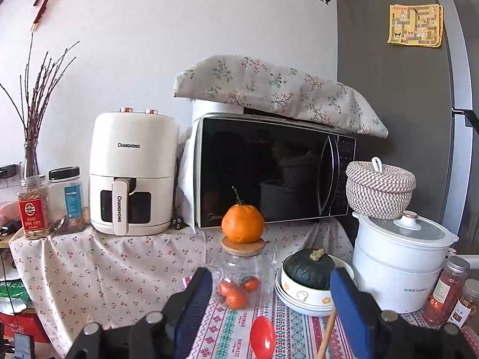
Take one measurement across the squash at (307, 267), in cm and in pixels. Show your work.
Real size ~ 7.1 cm
Endpoints: (303, 285), (313, 249)
Apparent size = sqrt((313 - 303)**2 + (285 - 249)**2) = 37 px
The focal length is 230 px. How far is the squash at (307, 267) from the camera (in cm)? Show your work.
Distance from the camera = focal length * real size / apparent size = 230 * 7.1 / 37 = 44.1 cm
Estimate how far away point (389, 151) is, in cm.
68.8
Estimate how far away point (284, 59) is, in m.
0.760
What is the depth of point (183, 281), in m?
0.519
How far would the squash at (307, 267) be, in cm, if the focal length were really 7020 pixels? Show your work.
Distance from the camera = focal length * real size / apparent size = 7020 * 7.1 / 37 = 1347.1 cm
